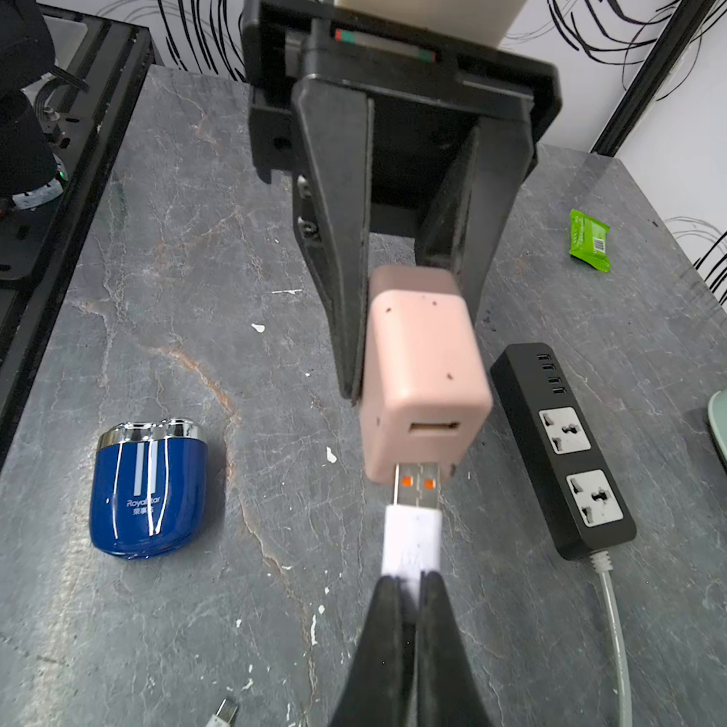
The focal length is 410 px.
Relative to the camera, the pinkish charger plug located at (424, 380) sits at a depth of 9.0 cm.
The estimated depth of the black power strip located at (586, 513) from the camera is 28.8 cm.
The physical width of the black power strip located at (586, 513) comes out to 5.6 cm.
